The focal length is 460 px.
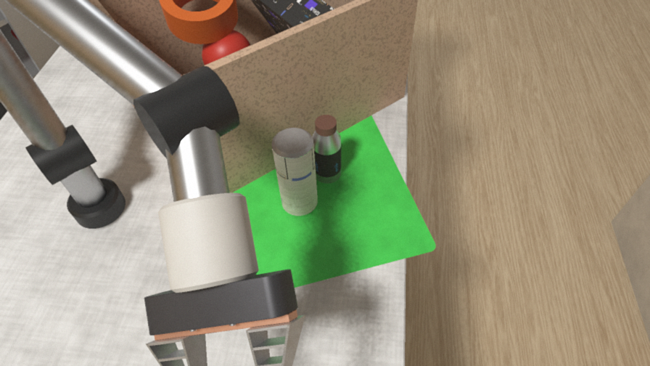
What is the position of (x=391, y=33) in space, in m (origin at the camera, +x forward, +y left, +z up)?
(0.688, -0.100, 0.225)

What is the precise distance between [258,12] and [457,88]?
61.17 inches

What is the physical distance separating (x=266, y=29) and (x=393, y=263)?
1.781 ft

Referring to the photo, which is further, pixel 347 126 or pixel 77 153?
pixel 347 126

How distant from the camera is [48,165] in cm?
55.8

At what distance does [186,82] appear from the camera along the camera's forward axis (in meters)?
0.343

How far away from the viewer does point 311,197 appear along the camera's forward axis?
64.2cm

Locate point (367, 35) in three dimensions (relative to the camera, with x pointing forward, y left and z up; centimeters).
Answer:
(65.7, -6.1, 21.3)

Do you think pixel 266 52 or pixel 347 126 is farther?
pixel 347 126

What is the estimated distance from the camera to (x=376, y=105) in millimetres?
784

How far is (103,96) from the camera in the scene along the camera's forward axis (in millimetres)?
847

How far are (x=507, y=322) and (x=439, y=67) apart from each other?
4.369ft

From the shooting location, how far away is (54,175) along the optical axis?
56.7cm

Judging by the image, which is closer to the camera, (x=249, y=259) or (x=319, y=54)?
(x=249, y=259)

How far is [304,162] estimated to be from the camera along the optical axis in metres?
0.576

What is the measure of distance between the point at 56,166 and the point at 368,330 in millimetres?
435

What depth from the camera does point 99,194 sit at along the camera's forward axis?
64.1cm
